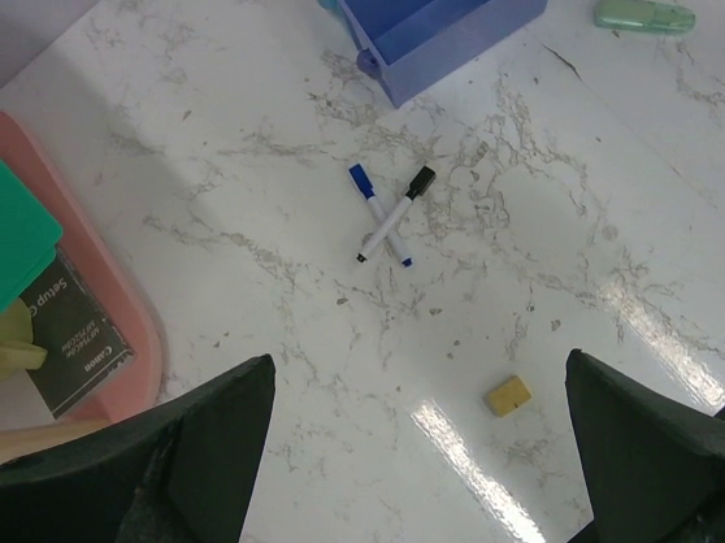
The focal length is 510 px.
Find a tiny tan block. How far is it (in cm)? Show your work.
Position in the image: (512, 395)
Opposite edges: (491, 409), (524, 386)
Size in the image = √((524 - 491)² + (409 - 386)²) = 40 px
Physical size ≈ 3.4 cm
Depth = focal length × physical size / size in the image = 510 × 3.4 / 40 = 43.4 cm
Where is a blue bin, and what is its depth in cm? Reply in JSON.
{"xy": [446, 29], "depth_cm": 41.0}
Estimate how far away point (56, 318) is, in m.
0.45
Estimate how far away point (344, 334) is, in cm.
45.9
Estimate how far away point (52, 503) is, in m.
0.06
